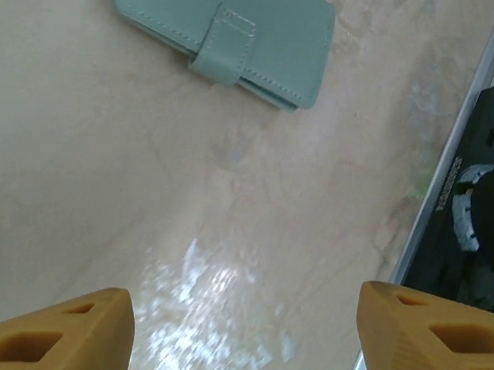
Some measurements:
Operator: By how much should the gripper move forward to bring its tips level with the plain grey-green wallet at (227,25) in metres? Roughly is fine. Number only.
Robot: 0.13
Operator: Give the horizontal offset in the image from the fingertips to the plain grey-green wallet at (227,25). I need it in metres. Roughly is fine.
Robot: 0.01 to the left
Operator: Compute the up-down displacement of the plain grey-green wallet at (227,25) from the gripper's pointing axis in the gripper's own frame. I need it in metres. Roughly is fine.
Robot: 0.05 up
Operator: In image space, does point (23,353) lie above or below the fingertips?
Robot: below
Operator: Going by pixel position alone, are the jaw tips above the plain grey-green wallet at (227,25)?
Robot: no
